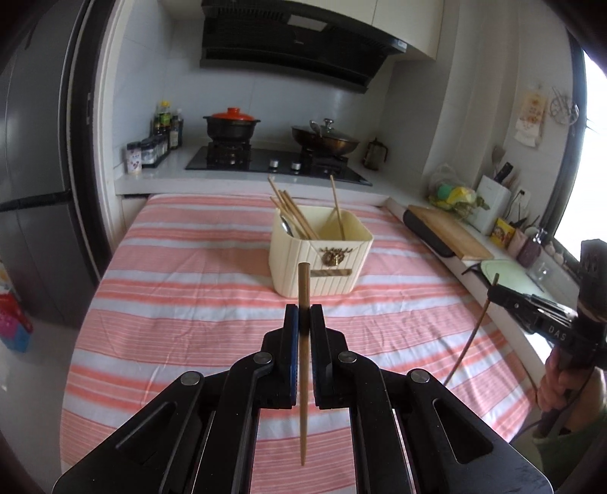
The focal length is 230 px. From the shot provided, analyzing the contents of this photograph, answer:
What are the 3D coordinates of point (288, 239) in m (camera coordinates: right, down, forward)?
(-0.020, -0.018, 0.356)

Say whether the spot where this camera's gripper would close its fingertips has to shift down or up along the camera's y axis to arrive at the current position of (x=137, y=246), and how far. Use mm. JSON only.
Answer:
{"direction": "up", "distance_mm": 45}

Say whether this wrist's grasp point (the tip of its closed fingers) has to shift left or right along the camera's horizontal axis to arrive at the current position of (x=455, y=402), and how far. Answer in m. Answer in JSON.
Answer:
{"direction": "right", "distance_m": 0.045}

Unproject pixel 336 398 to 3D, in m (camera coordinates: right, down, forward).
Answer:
(0.011, 0.047, 0.065)

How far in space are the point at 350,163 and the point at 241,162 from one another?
0.660 metres

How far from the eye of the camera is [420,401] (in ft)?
0.166

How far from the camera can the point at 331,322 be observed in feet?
1.268

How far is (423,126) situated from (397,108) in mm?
264

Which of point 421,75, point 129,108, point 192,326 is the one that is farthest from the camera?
point 421,75

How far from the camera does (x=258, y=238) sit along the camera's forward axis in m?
0.548

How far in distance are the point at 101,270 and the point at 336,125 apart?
4.515 feet

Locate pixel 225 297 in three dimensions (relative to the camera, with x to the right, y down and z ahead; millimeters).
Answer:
(-129, 78, 382)

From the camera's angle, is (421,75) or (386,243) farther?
(421,75)

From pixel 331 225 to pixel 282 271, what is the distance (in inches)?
6.21

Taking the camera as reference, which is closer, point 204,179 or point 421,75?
point 204,179

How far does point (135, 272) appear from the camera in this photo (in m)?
0.371

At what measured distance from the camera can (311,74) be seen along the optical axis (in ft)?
3.088

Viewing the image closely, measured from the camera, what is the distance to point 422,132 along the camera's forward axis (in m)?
0.921

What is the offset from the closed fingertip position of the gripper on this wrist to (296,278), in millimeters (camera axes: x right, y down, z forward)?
(-8, 11, 262)

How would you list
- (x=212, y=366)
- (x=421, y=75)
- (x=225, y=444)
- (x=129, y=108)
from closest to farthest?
(x=225, y=444), (x=212, y=366), (x=129, y=108), (x=421, y=75)

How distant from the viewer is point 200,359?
281 millimetres

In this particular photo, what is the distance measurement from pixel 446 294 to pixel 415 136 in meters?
0.852

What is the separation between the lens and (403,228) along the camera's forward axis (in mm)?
795

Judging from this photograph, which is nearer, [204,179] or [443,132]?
[204,179]

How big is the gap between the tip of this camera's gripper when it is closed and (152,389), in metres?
0.257

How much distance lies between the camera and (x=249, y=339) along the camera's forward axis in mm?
328

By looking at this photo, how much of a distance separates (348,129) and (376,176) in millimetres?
364
